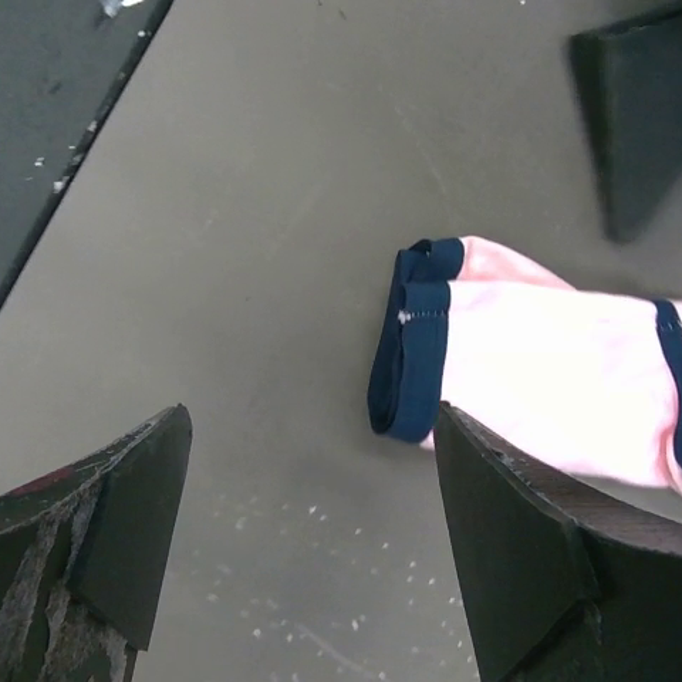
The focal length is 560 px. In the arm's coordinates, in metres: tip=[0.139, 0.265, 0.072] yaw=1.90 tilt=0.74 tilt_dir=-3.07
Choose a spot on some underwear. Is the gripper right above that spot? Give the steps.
Underwear: pixel (635, 391)
Spot straight below the gripper: (275, 372)
Gap right in the picture ≈ 0.138 m
Gap up in the picture ≈ -0.009 m
Picture right, in the arm's axes = (cos(yaw), sin(yaw)) = (cos(1.90), sin(1.90)) = (-0.323, 0.946)
Picture up, in the arm's axes = (-sin(yaw), cos(yaw)) = (-0.946, -0.323)
Move = gap right * picture right + gap up * picture up = 0.138 * (-0.323, 0.946) + (-0.009) * (-0.946, -0.323) = (-0.036, 0.133) m
New position = tip + move = (0.139, 0.265) + (-0.036, 0.133) = (0.103, 0.398) m
Length of the move = sqrt((-0.036)^2 + 0.133^2) = 0.138 m
Lined up (within 0.02 m)? 0.138 >= 0.02, so no
